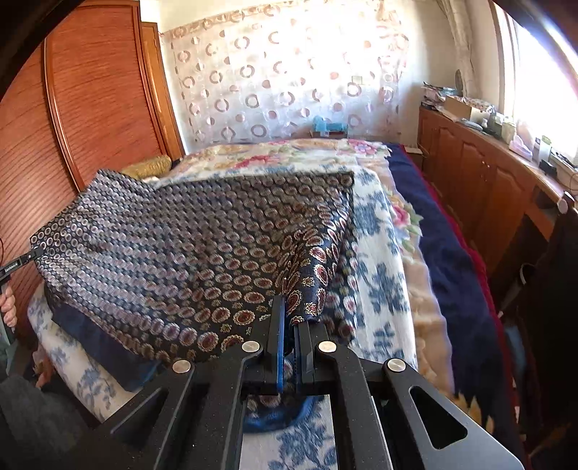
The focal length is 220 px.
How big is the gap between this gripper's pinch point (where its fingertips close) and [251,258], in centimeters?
14.7

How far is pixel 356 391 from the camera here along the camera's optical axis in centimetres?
6.0

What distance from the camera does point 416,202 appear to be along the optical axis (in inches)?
29.15

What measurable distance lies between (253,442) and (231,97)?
2269 millimetres

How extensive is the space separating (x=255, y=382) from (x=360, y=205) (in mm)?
306

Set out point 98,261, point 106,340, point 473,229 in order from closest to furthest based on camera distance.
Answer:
1. point 106,340
2. point 98,261
3. point 473,229

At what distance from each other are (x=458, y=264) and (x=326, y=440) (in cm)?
60.8

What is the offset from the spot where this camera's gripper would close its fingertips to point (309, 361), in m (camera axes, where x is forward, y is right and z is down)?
(-0.051, 0.007, 0.005)

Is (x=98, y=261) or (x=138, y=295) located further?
(x=98, y=261)

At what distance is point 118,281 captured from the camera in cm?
26.4

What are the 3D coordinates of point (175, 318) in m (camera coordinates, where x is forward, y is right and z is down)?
(0.213, -0.119, 0.073)

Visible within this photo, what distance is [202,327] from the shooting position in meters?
0.20

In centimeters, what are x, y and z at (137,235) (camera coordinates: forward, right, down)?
(33.9, -26.7, -2.5)

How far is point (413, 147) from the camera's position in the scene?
1727 millimetres

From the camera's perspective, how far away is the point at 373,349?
0.18 meters

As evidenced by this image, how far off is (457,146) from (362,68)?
39.16 inches

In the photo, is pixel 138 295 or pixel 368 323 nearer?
pixel 368 323

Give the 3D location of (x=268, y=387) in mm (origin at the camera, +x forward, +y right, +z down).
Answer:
(68, -7, 47)

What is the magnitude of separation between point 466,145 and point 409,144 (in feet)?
2.74

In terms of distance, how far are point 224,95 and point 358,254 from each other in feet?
7.02

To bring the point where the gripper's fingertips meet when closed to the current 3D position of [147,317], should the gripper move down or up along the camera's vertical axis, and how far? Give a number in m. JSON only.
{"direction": "down", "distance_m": 0.041}

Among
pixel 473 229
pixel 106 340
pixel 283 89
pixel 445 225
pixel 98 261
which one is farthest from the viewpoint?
pixel 283 89

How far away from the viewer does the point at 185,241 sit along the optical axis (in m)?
0.31

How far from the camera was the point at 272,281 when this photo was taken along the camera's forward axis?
9.24 inches

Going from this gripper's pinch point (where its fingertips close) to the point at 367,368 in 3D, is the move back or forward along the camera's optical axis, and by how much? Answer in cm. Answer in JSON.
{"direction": "back", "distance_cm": 5.3}

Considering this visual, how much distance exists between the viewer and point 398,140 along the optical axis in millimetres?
1717

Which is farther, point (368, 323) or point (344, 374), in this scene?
point (368, 323)
